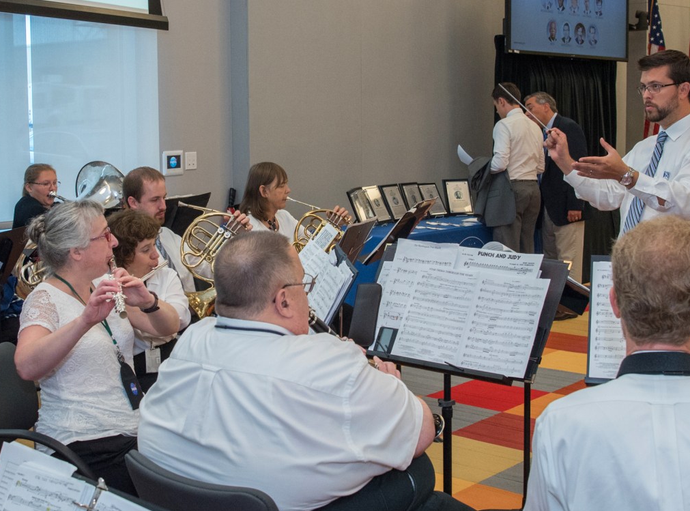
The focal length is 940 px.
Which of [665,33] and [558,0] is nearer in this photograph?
[558,0]

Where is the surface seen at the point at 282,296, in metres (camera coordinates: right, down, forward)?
(-0.14, 0.09, 2.12)

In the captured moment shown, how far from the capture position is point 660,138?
4.15 meters

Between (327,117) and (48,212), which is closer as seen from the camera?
(48,212)

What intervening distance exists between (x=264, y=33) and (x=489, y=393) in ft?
9.82

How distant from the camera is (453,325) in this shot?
305 centimetres

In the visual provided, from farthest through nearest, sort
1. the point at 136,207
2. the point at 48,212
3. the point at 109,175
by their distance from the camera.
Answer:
the point at 109,175, the point at 136,207, the point at 48,212

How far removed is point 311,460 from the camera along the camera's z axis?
1977 millimetres

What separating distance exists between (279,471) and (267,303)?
1.21 feet

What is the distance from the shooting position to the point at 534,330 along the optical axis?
2924 mm

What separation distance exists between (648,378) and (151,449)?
1.06m

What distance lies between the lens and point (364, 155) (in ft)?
25.5

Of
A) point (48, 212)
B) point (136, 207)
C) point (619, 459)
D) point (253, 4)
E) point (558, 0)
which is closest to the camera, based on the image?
point (619, 459)

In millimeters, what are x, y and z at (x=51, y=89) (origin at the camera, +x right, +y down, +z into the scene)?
(-1899, -1076, 5844)

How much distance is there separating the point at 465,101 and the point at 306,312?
6967mm

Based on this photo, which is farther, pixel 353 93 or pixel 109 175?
pixel 353 93

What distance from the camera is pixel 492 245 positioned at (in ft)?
10.6

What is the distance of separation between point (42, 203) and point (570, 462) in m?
3.91

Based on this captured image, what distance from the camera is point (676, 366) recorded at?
176 centimetres

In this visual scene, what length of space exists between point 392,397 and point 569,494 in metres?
0.46

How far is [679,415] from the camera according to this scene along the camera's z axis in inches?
65.5

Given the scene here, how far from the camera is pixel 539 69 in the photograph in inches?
359

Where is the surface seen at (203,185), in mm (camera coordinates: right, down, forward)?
(-1022, -506, 6656)
